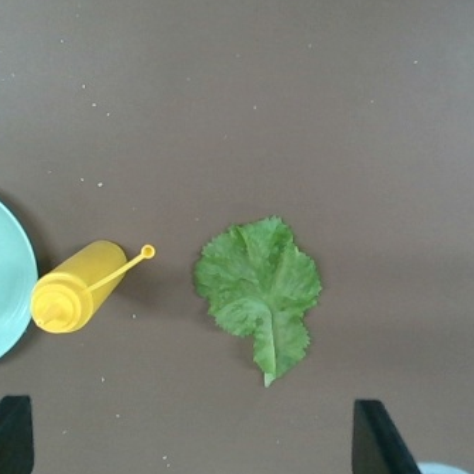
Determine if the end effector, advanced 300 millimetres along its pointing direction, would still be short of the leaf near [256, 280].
yes
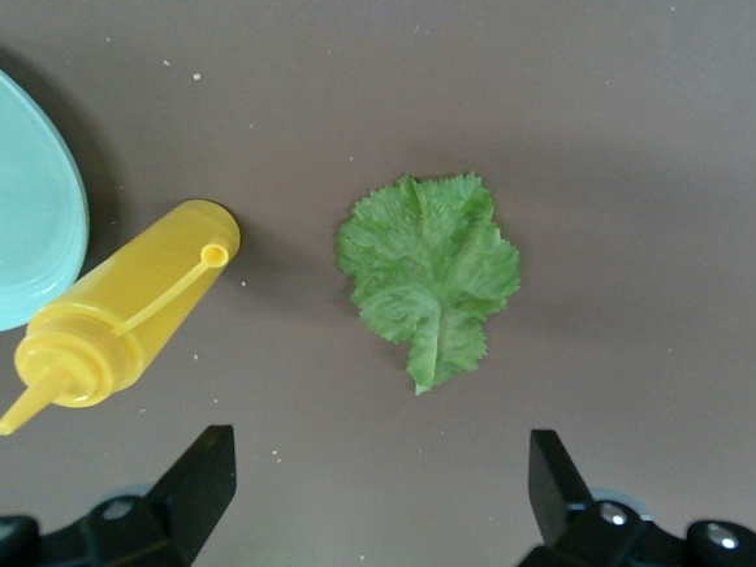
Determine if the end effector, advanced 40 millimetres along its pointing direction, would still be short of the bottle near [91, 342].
no
